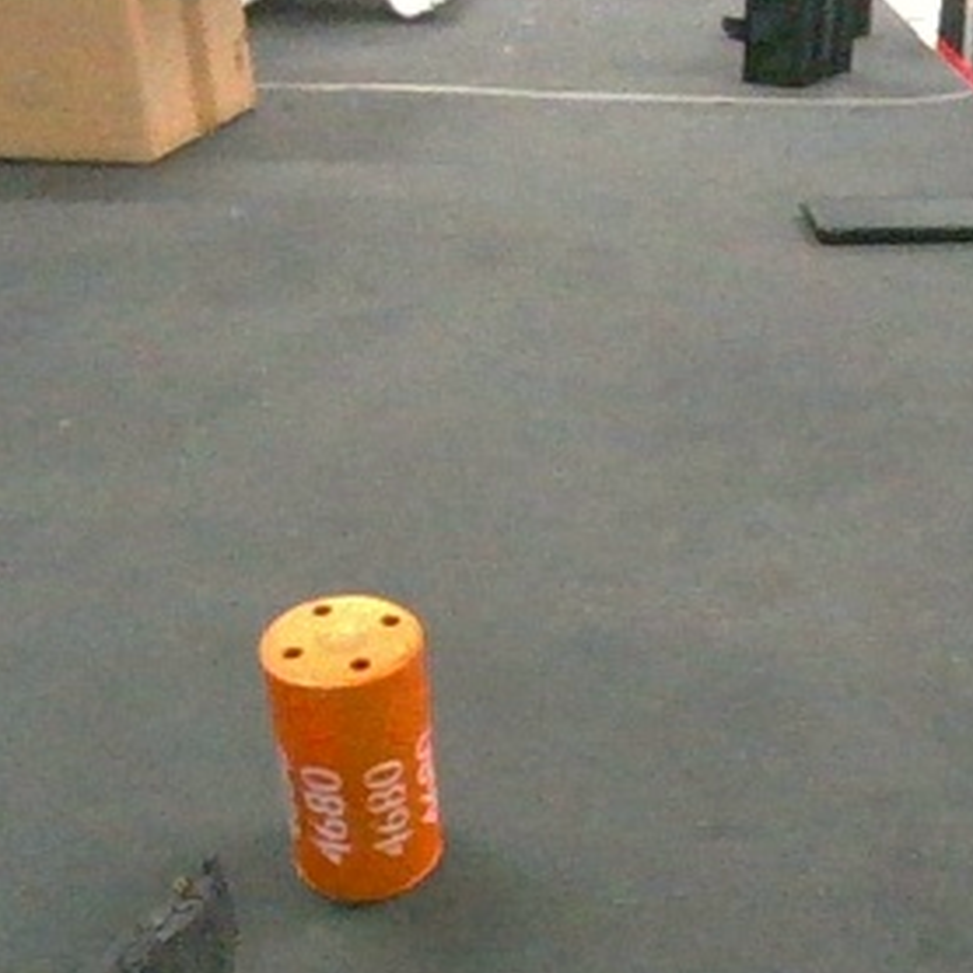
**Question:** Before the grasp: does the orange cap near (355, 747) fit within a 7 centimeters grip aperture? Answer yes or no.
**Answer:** Yes

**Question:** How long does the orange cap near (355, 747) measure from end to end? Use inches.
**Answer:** 4 inches end to end.

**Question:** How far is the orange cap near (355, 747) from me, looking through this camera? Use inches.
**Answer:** It's roughly 15 inches from the lens.

